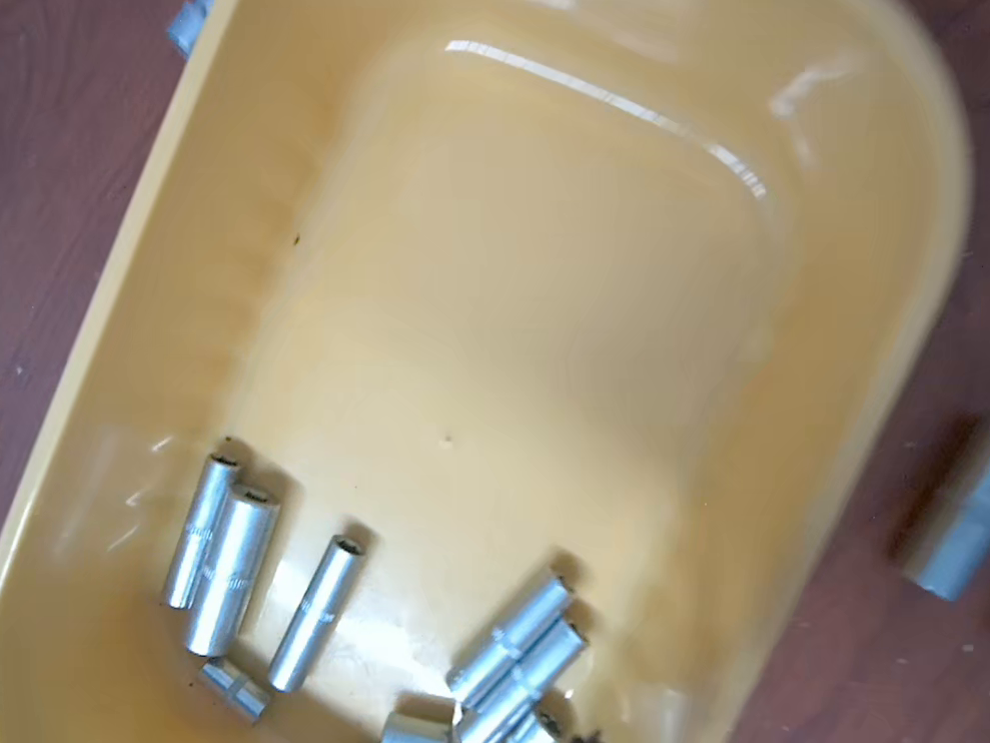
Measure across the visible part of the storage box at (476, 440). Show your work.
Physical span ~ 16.7 cm
Endpoints: (105, 267), (801, 592)
Span in the image = sqrt((801 - 105)**2 + (592 - 267)**2) = 768 px
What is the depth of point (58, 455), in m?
0.16
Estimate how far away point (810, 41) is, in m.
0.14
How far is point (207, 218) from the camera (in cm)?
17.7
